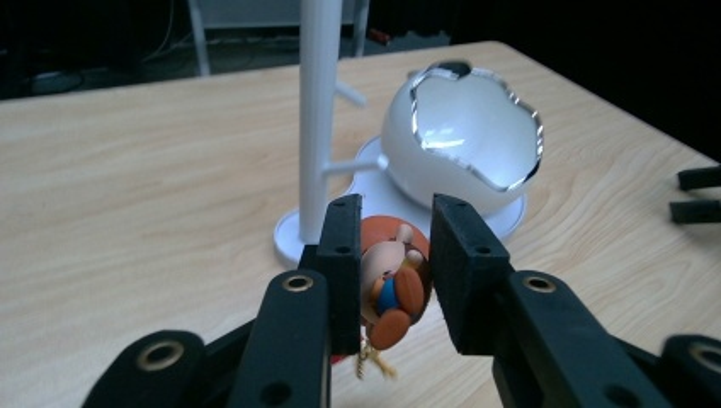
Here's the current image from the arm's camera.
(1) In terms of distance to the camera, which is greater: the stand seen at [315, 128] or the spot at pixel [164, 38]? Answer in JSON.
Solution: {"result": "spot at pixel [164, 38]"}
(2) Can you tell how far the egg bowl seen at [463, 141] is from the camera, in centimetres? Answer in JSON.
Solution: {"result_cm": 35.5}
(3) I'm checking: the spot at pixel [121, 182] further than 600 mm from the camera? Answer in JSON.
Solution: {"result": false}
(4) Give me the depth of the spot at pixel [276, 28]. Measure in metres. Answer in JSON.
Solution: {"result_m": 2.095}
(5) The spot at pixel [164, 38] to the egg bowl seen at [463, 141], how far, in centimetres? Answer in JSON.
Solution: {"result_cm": 197.0}
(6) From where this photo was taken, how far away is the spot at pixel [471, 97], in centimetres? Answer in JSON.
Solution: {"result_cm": 34.1}
